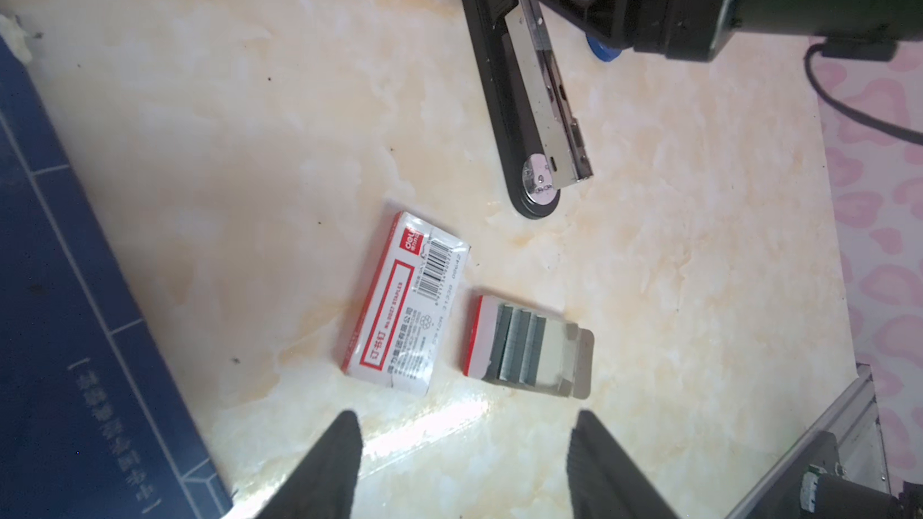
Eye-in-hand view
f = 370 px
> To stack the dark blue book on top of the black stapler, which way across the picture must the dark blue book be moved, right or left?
Right.
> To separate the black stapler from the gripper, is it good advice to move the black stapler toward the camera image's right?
Yes.
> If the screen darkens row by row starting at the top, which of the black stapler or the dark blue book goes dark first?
The black stapler.
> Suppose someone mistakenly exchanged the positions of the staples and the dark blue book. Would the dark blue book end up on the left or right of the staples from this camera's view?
Right.
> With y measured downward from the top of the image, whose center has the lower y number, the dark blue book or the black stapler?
The black stapler.
